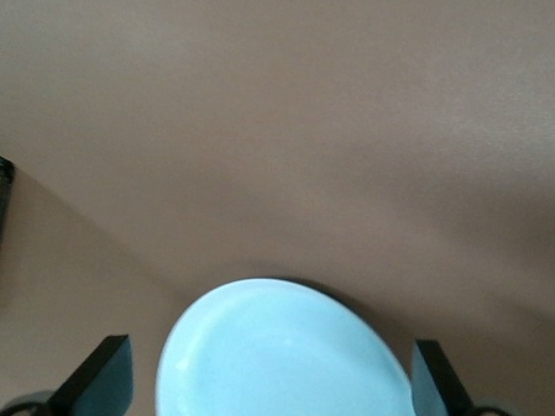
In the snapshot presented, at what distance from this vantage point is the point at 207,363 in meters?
0.333

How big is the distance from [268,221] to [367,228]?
0.066 m

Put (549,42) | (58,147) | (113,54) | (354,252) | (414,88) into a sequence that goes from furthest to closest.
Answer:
(58,147) → (113,54) → (354,252) → (414,88) → (549,42)

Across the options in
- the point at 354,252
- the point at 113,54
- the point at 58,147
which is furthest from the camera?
the point at 58,147

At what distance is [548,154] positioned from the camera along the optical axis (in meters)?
0.224

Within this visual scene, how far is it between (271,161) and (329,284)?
3.31 inches

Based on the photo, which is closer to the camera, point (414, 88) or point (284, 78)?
point (414, 88)

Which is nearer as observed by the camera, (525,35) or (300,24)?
(525,35)

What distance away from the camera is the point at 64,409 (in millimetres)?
120

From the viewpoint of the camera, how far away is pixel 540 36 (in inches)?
8.68

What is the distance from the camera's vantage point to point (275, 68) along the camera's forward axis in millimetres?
295

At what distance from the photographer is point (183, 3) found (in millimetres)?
326

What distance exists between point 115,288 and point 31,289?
4.05 inches

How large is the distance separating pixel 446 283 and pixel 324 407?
0.108 m

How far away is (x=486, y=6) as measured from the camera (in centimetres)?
23.1

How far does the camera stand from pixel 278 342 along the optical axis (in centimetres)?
30.5

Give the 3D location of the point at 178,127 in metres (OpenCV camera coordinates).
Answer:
(-0.069, -0.056, 0.336)

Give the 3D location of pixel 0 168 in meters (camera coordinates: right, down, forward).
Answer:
(-0.236, -0.034, 0.421)

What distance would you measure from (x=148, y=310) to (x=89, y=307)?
63mm

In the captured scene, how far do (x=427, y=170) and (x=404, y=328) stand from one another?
0.089 metres

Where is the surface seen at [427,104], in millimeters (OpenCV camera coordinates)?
(81, -56, 251)

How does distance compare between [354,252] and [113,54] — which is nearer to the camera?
[354,252]

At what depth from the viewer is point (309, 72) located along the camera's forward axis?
0.283 metres
